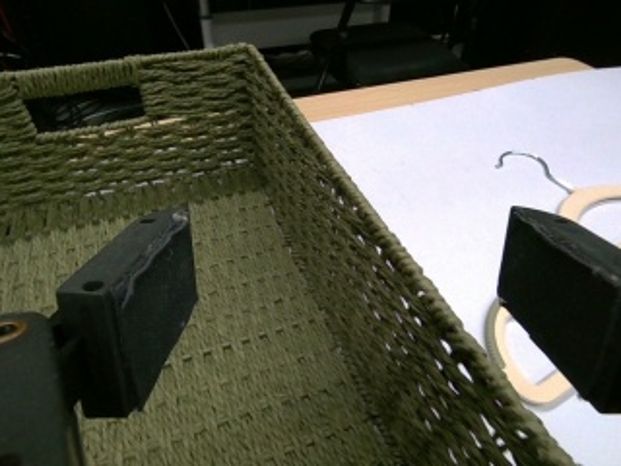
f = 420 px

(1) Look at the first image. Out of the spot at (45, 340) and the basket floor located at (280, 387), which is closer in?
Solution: The spot at (45, 340)
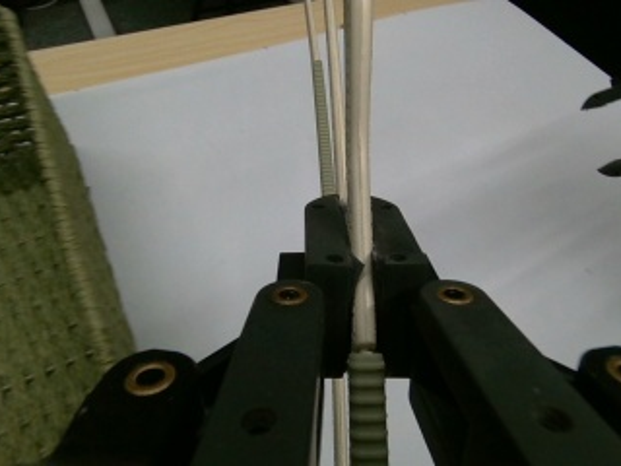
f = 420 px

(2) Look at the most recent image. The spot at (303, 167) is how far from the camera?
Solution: Approx. 0.383 m
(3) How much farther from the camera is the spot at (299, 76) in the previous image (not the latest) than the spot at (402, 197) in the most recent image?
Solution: 1.781 m
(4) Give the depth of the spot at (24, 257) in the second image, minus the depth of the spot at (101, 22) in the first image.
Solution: -1.165 m
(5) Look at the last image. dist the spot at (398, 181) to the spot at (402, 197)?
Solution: Approx. 0.018 m
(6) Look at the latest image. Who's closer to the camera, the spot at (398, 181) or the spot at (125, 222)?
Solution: The spot at (125, 222)
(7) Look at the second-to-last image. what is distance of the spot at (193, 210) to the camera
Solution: Approx. 0.365 m
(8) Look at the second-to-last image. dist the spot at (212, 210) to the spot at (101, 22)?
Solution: Approx. 1.452 m
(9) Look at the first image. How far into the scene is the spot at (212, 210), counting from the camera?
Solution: Approx. 0.365 m
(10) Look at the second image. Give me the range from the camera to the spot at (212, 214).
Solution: Approx. 0.344 m
